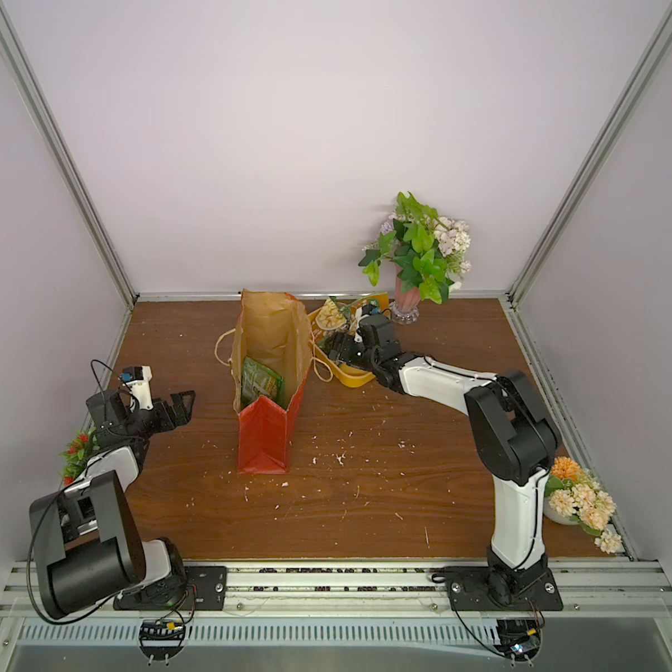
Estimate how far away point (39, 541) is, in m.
0.43
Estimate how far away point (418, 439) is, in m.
0.94
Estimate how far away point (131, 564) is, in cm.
43.4
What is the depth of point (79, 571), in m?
0.42
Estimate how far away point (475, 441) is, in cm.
57.3
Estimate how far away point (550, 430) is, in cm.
54.6
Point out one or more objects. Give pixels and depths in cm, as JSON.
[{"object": "green plant in pink vase", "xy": [426, 248], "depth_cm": 90.3}]
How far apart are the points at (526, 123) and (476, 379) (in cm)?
91.4
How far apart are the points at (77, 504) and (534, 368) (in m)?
1.09
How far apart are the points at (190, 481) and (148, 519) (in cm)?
10.8
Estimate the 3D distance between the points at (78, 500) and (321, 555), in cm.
49.4
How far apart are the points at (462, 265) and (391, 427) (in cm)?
42.5
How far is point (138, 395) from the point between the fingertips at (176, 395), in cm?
11.2
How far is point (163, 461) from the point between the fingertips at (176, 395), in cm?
15.6
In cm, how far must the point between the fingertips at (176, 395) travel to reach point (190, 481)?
19.0
